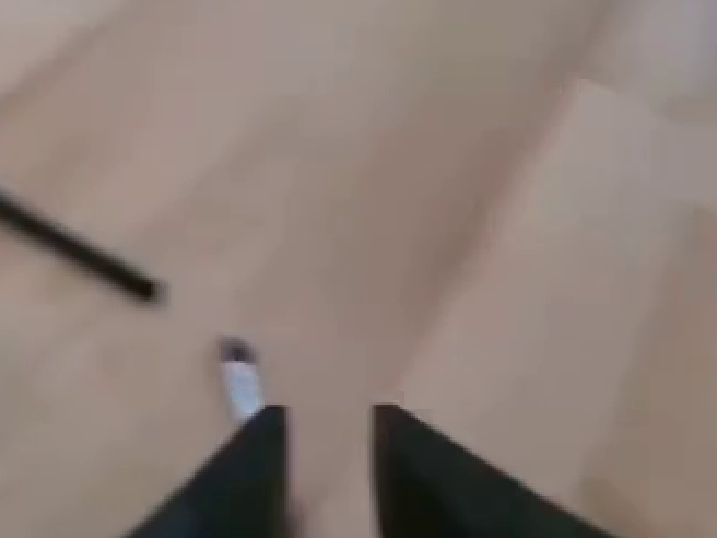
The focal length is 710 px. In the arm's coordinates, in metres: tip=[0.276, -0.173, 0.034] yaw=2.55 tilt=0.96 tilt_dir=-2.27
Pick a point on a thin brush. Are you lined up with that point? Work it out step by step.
Thin brush: at (245, 383)
Where the gripper would land, going straight down: (289, 530)
Error right in the image ≈ -0.010 m
Error up in the image ≈ 0.033 m
Image right, in the arm's axes = (cos(yaw), sin(yaw)) = (cos(2.55), sin(2.55)) = (-0.830, 0.558)
Image up, in the arm's axes = (-sin(yaw), cos(yaw)) = (-0.558, -0.830)
Move = error right · image right + error up · image up = -0.010 · (-0.830, 0.558) + 0.033 · (-0.558, -0.830) = (-0.010, -0.033) m
Goal = tip + move = (0.276, -0.173) + (-0.010, -0.033) = (0.266, -0.206) m
Length of the move = √((-0.010)² + (-0.033)²) = 0.034 m
Lined up (within 0.02 m)? 0.034 ≥ 0.02, so no
